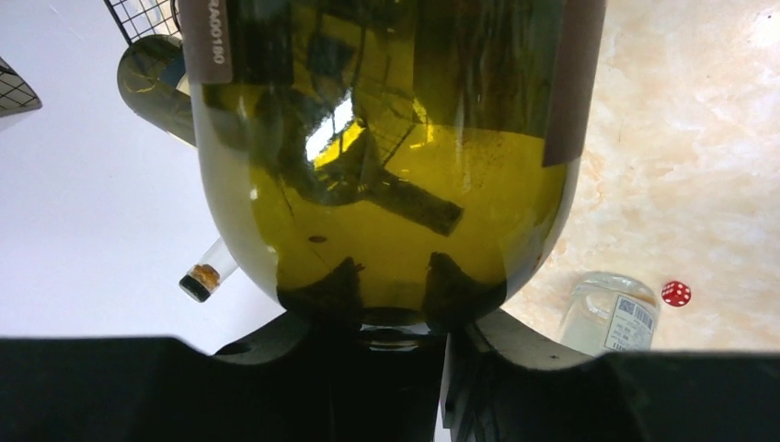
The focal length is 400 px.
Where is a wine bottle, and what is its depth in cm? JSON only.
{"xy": [391, 112], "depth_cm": 6.7}
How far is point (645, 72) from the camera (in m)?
0.268
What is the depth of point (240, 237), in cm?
8.3
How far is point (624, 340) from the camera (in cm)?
37.4
